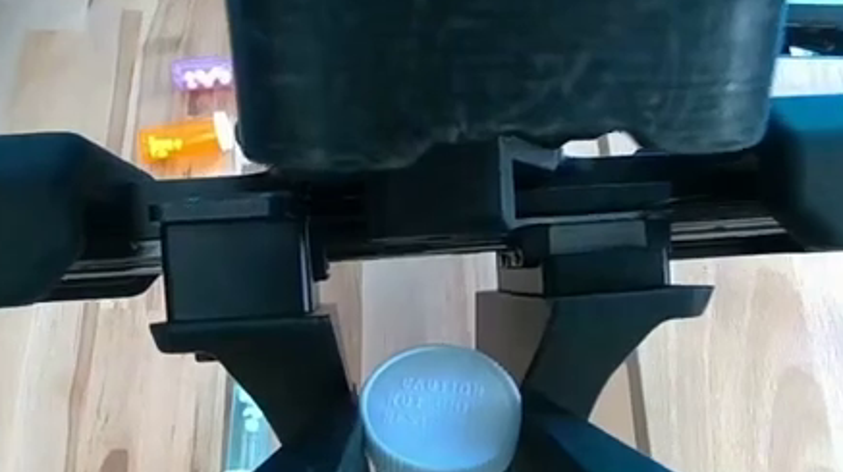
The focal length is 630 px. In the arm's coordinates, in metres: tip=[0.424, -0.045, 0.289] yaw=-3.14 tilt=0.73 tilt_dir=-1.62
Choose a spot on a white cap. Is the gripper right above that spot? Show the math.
White cap: pixel (438, 397)
Where the gripper would land: (445, 416)
Offset right in the picture ≈ -0.003 m
Offset up in the picture ≈ 0.000 m
Picture right, in the arm's axes = (cos(yaw), sin(yaw)) = (cos(-3.14), sin(-3.14)) = (-1.000, -0.002)
Picture up, in the arm's axes = (-sin(yaw), cos(yaw)) = (0.002, -1.000)
Move = offset right × picture right + offset up × picture up = -0.003 × (-1.000, -0.002) + 0.000 × (0.002, -1.000) = (0.003, 0.000) m
Target = tip + move = (0.424, -0.045) + (0.003, 0.000) = (0.427, -0.045) m
Distance to move = √(0.003² + 0.000²) = 0.003 m
Lined up (within 0.02 m)? 0.003 < 0.02, so yes
